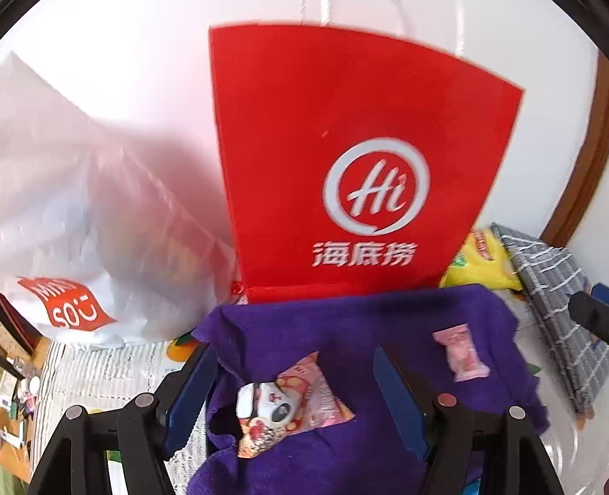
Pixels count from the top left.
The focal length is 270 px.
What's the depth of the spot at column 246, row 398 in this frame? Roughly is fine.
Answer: roughly 17 cm
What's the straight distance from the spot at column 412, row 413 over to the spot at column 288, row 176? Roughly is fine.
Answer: roughly 16 cm
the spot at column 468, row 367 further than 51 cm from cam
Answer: no
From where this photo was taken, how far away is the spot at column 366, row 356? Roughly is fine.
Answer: roughly 24 cm
